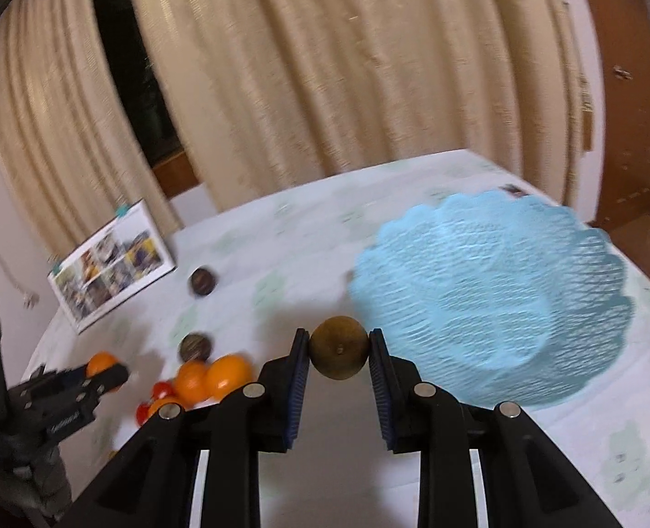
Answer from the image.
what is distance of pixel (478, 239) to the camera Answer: 9.5 in from the camera.
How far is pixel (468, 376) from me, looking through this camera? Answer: The camera is 6.2 in from pixel (468, 376).
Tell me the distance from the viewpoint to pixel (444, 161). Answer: Approximately 17.7 in.
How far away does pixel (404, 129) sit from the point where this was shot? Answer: The camera is 23.6 in from pixel (404, 129).
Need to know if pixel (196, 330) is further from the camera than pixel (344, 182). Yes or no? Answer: No.
